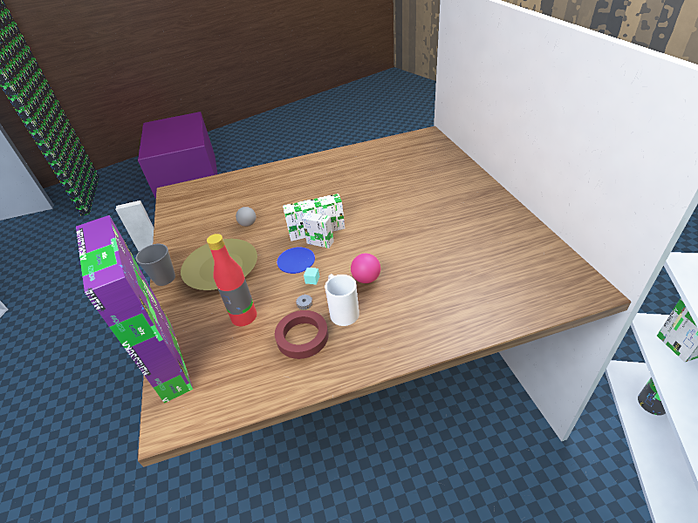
### From the camera, how far is pixel (605, 451)?
~130.9 cm

### What's the camera's distance to the cup at (160, 268)?
~104.5 cm

### What is the distance between the cup at (160, 268) and the bottle at (231, 283), measured point to point?
~27.8 cm

### is pixel (200, 451) further away than 90 cm from cam
Yes

